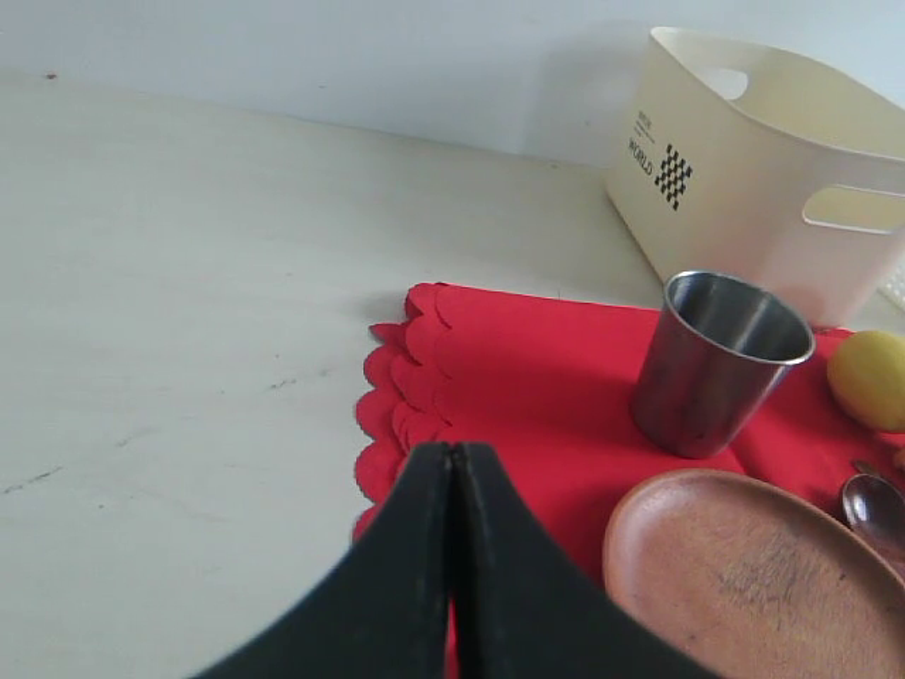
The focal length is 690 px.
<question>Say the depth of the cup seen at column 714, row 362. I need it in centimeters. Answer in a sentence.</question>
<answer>From where the picture was taken, the cup seen at column 714, row 362 is about 33.0 cm away.</answer>
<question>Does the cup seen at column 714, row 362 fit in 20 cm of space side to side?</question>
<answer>yep</answer>
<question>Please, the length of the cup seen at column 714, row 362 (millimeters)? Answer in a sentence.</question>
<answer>The actual length of the cup seen at column 714, row 362 is close to 98 mm.</answer>
